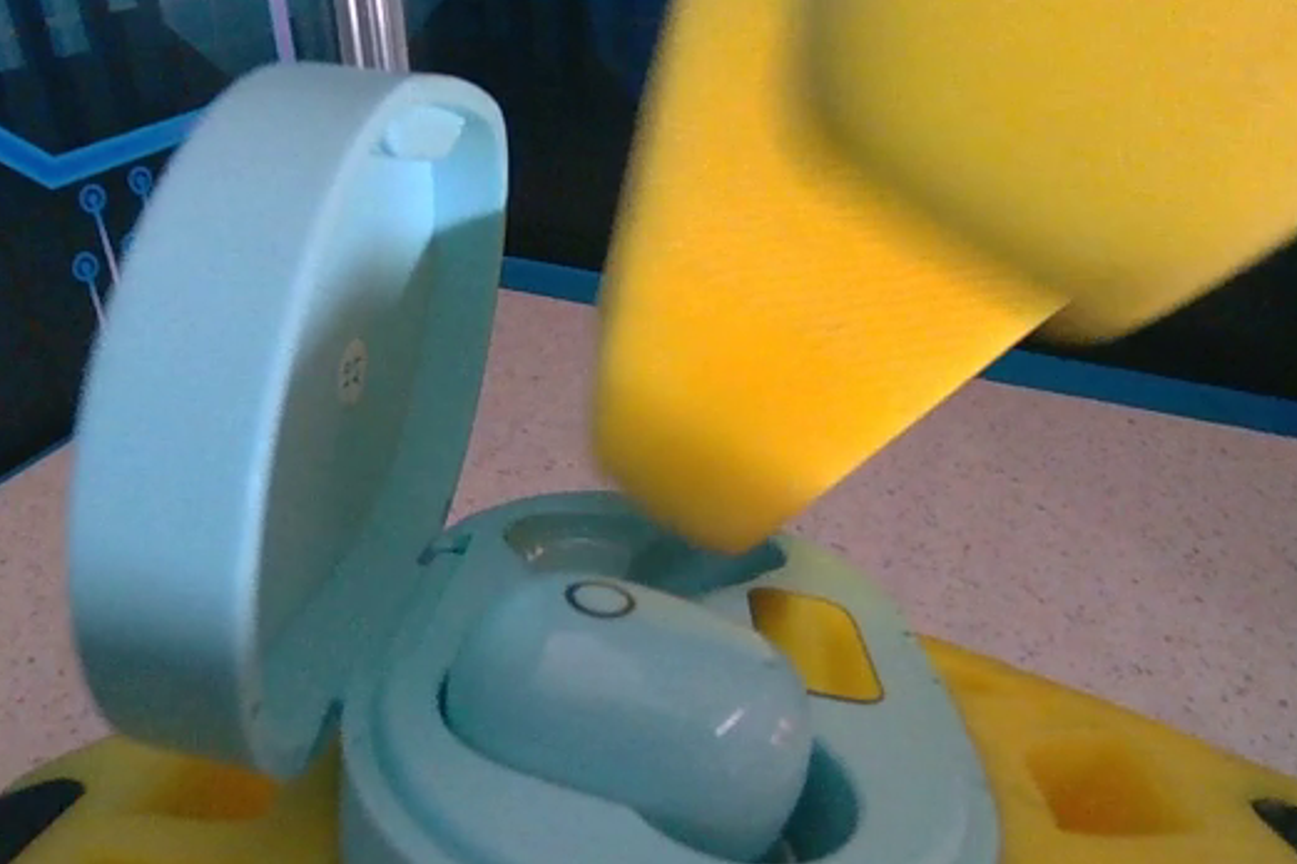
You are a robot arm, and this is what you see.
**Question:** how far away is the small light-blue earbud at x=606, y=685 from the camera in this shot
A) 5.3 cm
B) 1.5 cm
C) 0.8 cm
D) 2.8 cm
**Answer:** A)

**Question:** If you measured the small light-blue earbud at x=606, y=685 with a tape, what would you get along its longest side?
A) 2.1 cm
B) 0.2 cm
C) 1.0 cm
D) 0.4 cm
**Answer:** A)

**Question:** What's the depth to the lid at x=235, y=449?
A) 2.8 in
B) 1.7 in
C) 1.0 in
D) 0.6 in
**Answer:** B)

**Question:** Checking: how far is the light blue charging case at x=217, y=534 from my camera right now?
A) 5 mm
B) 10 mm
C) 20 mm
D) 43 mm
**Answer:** D)

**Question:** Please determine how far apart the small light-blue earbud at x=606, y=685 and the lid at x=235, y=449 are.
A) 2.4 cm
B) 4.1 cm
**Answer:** A)

